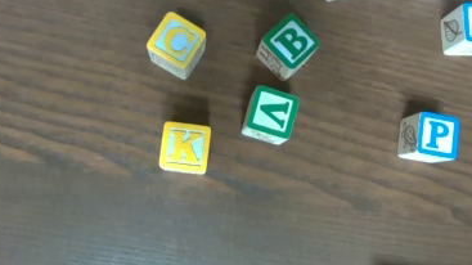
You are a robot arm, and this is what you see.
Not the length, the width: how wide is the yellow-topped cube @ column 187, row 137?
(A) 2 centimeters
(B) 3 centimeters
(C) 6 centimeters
B
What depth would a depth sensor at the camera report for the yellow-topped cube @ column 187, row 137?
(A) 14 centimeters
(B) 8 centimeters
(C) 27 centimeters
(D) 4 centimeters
C
